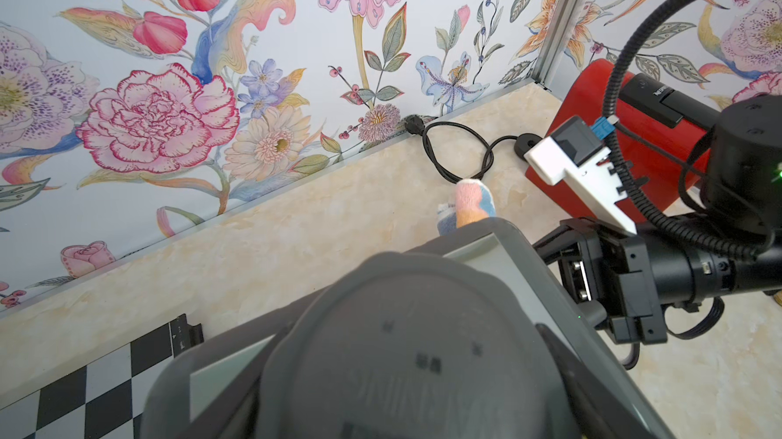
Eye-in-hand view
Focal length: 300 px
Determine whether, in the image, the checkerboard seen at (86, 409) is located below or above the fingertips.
below
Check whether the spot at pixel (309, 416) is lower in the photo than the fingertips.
yes
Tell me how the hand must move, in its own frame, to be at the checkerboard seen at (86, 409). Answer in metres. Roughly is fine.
0.31 left, 0.22 down, 0.09 forward
